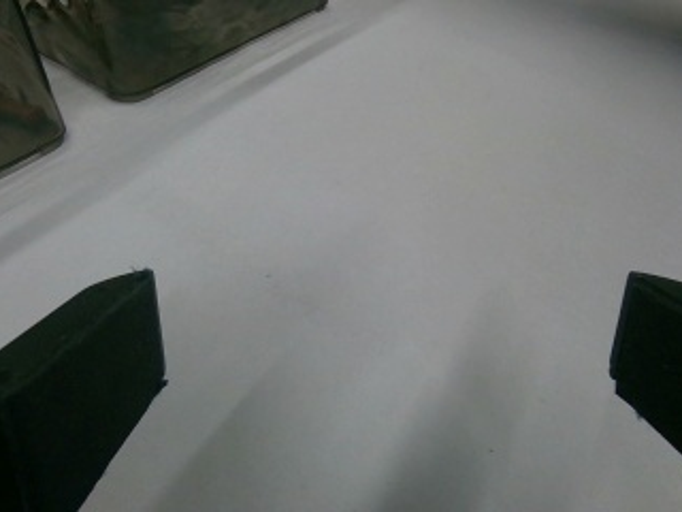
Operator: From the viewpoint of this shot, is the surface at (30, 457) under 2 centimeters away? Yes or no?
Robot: no
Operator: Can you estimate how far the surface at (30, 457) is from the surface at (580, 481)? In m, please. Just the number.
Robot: 0.123
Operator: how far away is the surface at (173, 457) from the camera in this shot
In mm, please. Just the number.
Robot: 111
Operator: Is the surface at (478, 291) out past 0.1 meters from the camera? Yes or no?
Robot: yes
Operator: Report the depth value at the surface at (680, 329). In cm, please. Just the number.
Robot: 7.0
